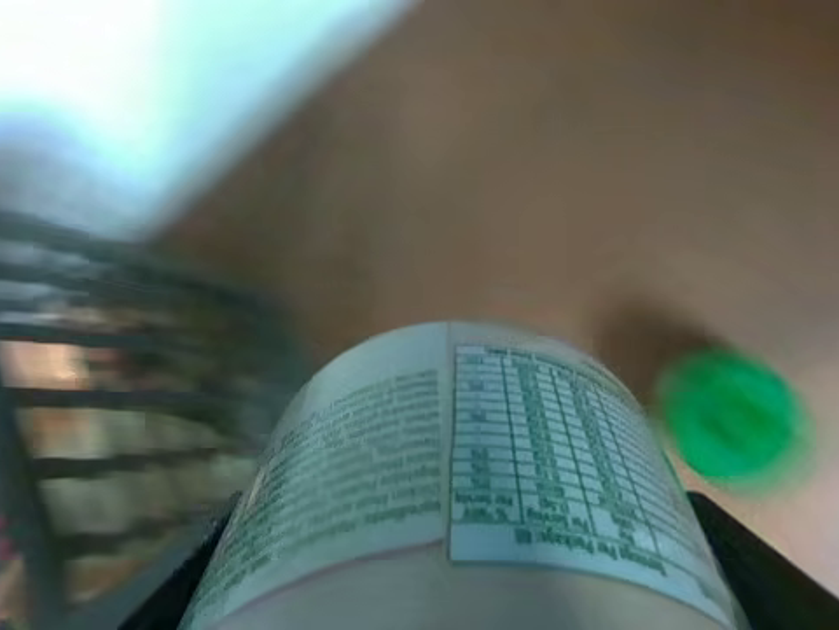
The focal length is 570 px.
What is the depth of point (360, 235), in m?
0.500
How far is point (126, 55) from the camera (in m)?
0.408
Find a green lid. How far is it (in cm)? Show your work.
Position in the image: (734, 419)
Opposite edges: (676, 440), (787, 385)
Size in the image = sqrt((787 - 676)^2 + (440 - 385)^2) = 124 px
True size: about 6.2 cm
Depth = focal length * true size / size in the image = 570 * 6.2 / 124 = 28.5 cm
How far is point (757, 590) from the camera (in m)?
0.063
